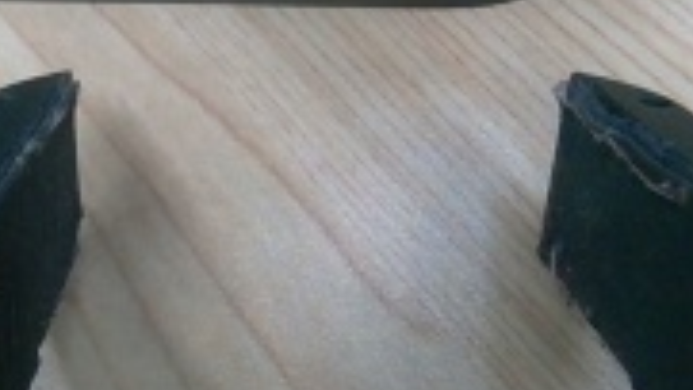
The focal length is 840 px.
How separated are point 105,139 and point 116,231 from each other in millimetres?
14

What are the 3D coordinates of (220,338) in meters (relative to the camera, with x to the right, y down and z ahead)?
(-0.016, 0.017, 0.103)

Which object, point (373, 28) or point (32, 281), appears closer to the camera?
point (32, 281)

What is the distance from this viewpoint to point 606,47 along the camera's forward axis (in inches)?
4.97

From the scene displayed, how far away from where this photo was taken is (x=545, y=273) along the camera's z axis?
4.39 inches

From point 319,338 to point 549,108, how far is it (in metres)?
0.05

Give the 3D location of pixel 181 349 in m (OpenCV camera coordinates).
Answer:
(-0.020, 0.019, 0.102)

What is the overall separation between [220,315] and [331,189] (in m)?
0.02

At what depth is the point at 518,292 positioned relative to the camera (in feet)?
0.36

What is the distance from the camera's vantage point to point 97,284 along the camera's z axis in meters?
0.10

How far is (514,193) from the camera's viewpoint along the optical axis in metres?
0.12

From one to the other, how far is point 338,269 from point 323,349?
0.41 inches

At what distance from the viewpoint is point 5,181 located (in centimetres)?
6.9

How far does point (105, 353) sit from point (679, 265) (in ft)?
0.21

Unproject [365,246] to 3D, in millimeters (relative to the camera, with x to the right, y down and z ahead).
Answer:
(2, 6, 110)

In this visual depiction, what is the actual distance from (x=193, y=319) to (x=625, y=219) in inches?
2.03

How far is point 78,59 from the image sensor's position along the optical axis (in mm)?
116

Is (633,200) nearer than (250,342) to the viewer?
Yes

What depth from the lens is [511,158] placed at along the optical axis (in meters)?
0.12

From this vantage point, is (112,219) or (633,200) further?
(112,219)

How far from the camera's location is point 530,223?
114 millimetres
